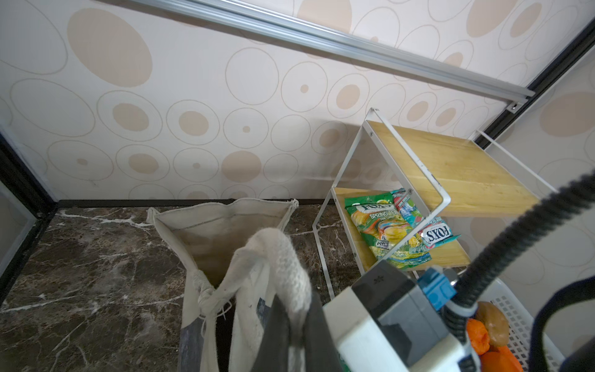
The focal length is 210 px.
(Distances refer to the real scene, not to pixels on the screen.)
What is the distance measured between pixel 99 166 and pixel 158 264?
0.809 ft

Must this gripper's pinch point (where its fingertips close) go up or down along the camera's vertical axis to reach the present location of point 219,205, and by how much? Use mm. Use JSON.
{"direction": "up", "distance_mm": 28}

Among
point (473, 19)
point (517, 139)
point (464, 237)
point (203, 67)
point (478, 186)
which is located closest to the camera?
point (478, 186)

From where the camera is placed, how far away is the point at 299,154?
586mm

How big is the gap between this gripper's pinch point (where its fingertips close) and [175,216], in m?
0.180

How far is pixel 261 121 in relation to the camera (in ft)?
1.595

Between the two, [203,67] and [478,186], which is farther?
[203,67]

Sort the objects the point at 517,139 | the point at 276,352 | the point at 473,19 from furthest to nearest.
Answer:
the point at 517,139 → the point at 473,19 → the point at 276,352

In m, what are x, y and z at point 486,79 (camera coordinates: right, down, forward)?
(0.465, -0.244, 0.503)

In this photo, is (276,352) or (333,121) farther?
(333,121)

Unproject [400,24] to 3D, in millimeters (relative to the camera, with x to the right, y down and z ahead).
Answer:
(204, -292, 400)

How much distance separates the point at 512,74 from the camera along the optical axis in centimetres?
54.5

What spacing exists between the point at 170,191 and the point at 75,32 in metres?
0.336

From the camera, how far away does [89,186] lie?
0.489 m

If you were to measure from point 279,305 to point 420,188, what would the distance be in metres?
0.270

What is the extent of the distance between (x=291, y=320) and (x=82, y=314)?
19.40 inches

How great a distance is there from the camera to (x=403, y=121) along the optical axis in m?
0.587

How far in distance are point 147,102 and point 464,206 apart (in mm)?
560

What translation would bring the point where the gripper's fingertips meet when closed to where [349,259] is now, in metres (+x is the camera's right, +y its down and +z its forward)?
(0.153, 0.139, 0.489)

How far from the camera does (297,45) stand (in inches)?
15.35

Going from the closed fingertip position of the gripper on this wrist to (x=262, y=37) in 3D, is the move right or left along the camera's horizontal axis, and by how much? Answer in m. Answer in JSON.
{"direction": "left", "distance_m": 0.056}

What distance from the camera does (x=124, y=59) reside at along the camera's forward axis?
34.4 cm

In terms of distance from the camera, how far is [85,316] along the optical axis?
0.359 meters

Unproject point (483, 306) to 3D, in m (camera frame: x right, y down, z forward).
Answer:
(0.476, 0.281, 0.521)

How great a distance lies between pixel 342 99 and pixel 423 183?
285mm

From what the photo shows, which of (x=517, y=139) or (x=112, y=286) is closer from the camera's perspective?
(x=112, y=286)

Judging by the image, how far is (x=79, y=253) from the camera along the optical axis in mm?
417
